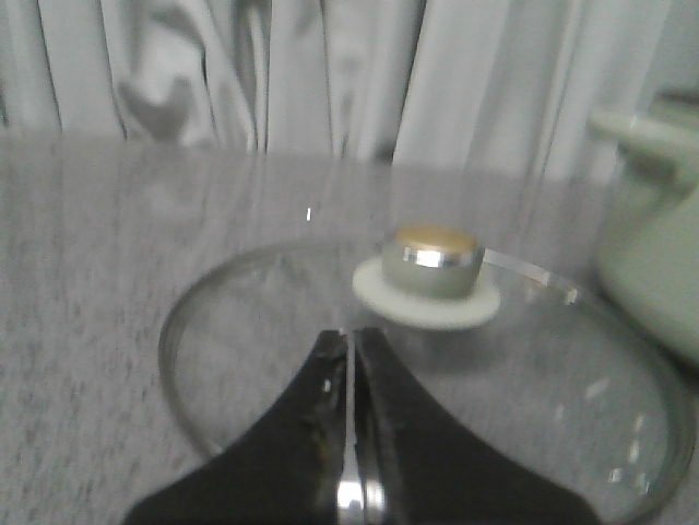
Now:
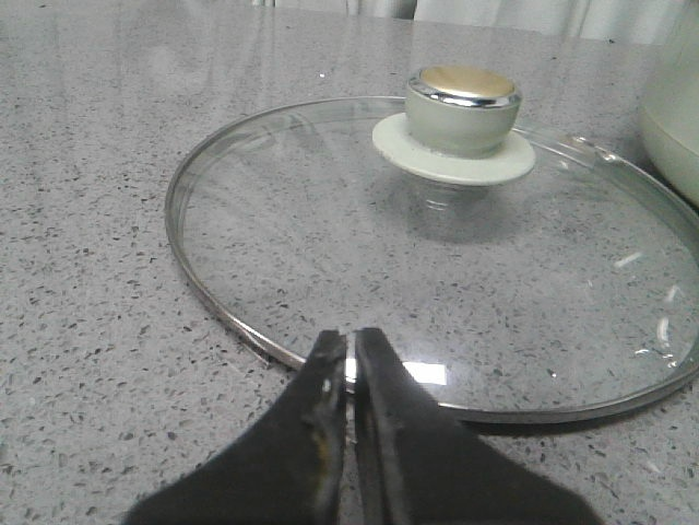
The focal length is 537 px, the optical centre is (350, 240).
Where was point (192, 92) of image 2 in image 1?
[188, 231]
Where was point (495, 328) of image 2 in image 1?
hidden
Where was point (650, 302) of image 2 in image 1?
[618, 429]
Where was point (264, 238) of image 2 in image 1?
[252, 373]
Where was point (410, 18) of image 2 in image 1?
[389, 159]
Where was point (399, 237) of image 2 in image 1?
hidden
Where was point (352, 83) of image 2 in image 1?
[335, 221]
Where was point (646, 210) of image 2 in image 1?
[609, 341]
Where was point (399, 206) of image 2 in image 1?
hidden
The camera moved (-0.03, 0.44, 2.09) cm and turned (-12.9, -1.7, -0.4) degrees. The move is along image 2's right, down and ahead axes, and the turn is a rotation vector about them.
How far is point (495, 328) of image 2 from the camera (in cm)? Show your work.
In image 1: hidden, so can't triangulate
Depth by eye ≈ 19.4 cm
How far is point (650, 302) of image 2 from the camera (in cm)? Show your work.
In image 1: (618, 429)
Lens distortion: small
Corrected for the turn = (618, 429) rotated by (12.9, 1.7, 0.4) degrees = (623, 305)
Shift in x = 623 - 650 = -27 px
Pixels from centre = 623 - 350 = 273 px
Depth = (focal length · move right - pixels from centre · move ahead) / shift = (537 · (-0.03) - 273 · 2.09) / (-27) = (-16.11 - 570.57) / (-27) = -586.68 / (-27) = 21.7 cm
